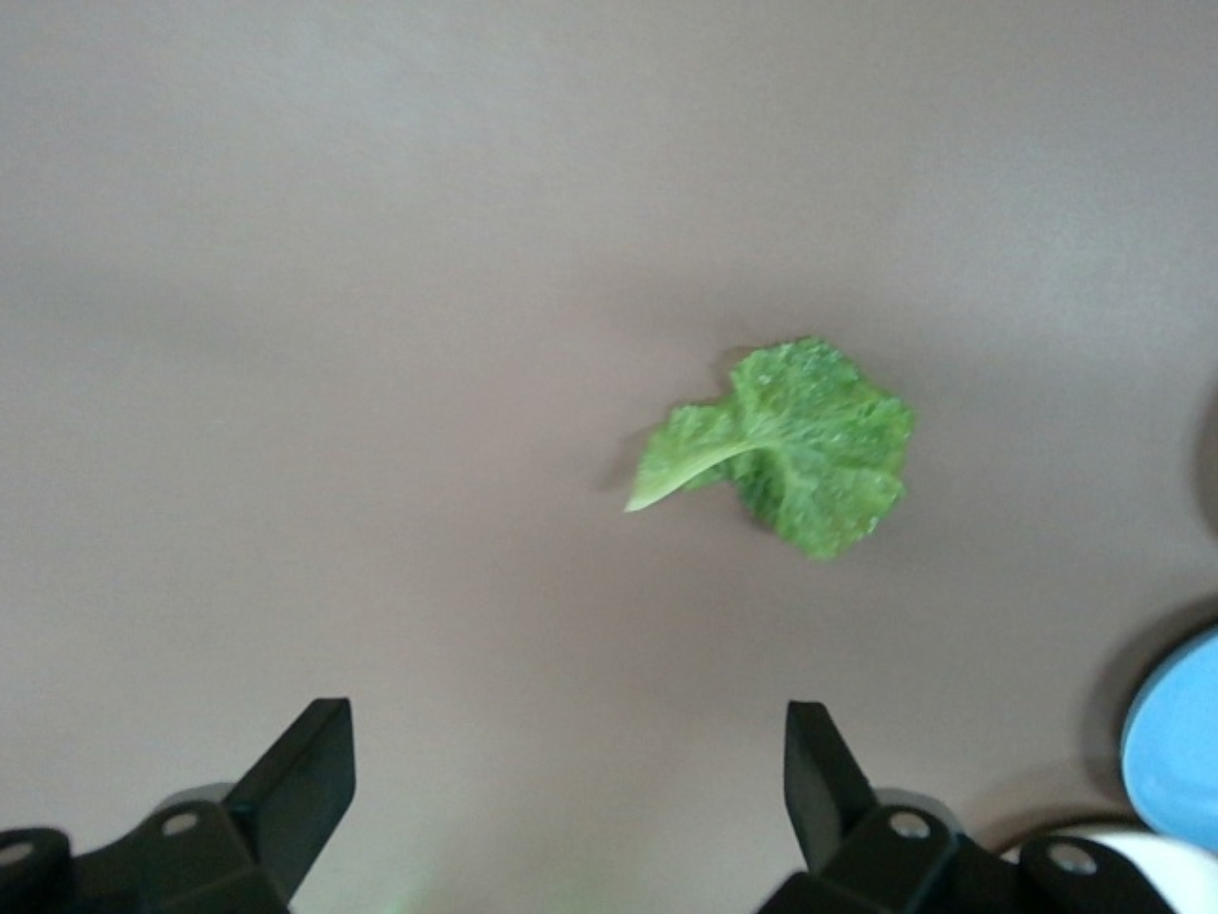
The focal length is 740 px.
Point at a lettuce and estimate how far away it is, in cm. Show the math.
Pixel: (809, 438)
Endpoints: (671, 410), (900, 470)
Size in the image = √((900 − 671)² + (470 − 410)²) = 237 px
True size ≈ 14.4 cm
Distance from the camera = focal length × true size / size in the image = 740 × 14.4 / 237 = 45.0 cm
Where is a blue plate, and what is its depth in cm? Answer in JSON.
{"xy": [1169, 747], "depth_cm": 51.3}
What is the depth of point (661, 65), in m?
0.386
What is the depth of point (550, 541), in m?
0.480
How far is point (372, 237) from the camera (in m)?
0.418
